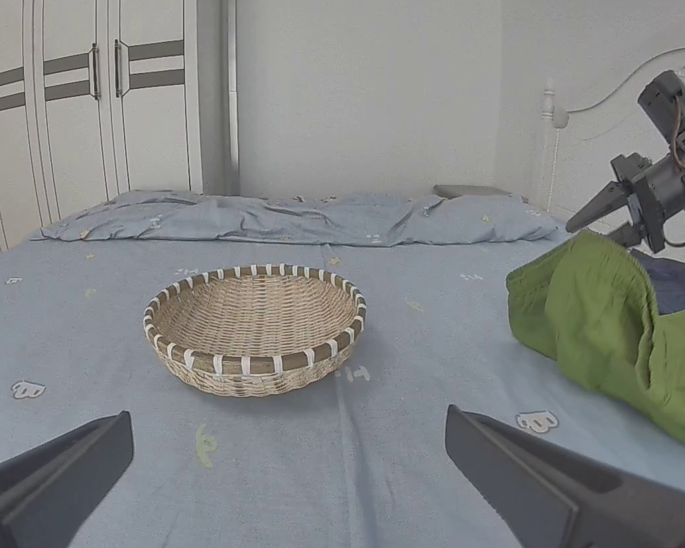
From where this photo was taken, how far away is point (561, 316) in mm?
Estimated at 380mm.

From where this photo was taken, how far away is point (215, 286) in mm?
Estimated at 516mm.

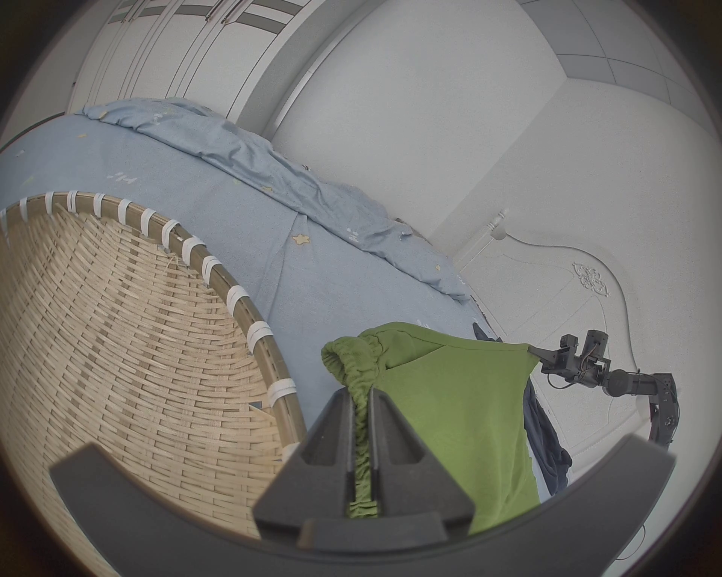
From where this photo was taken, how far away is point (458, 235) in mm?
Estimated at 1444mm.

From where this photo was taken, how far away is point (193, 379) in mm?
Estimated at 89mm.

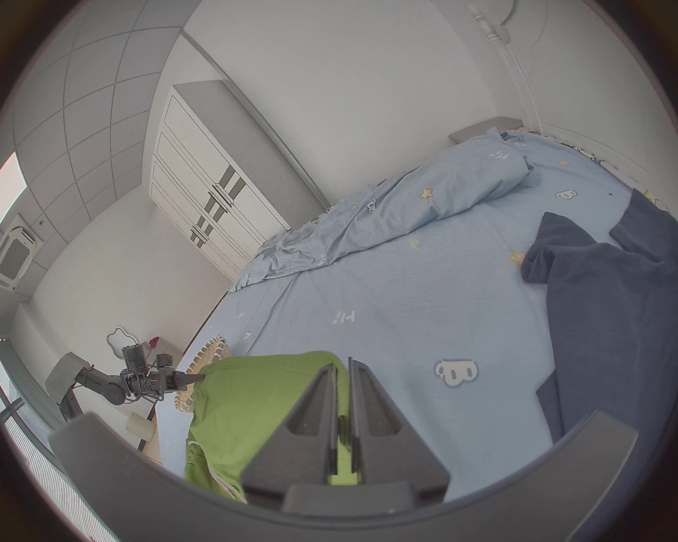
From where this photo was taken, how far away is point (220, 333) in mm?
Estimated at 748mm.

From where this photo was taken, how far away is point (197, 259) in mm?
Estimated at 2193mm.

